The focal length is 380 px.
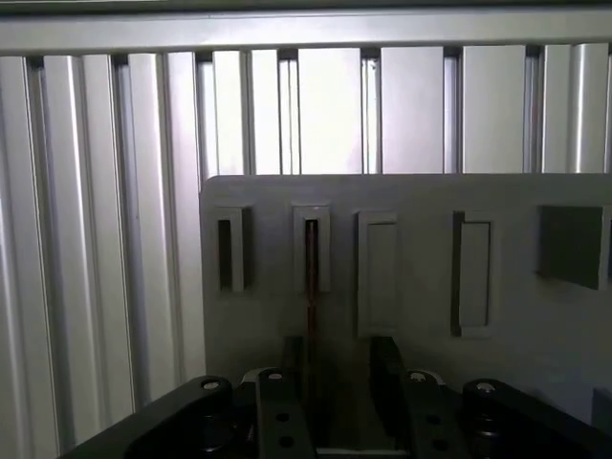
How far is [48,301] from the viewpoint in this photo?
18.6 centimetres

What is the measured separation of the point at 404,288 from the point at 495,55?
0.389ft

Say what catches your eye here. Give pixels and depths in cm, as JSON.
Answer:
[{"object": "grey holder tray", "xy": [521, 330], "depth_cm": 18.2}]

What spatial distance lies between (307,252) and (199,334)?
0.072 m

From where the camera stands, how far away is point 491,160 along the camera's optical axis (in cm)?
18.2

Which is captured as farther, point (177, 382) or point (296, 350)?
point (177, 382)

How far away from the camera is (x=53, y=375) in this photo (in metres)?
0.189

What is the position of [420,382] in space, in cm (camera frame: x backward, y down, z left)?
(-10.7, 4.2, -3.2)

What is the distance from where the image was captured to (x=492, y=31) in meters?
0.177

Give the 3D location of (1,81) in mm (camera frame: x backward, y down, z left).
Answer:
(-177, -72, 145)

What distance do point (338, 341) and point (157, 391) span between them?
0.315ft

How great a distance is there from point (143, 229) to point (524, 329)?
7.53 inches

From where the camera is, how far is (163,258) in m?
0.185

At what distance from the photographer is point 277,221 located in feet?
0.573

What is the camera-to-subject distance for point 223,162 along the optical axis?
7.12 inches

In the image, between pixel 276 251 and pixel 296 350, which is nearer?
pixel 296 350

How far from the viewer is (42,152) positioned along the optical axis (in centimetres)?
18.1
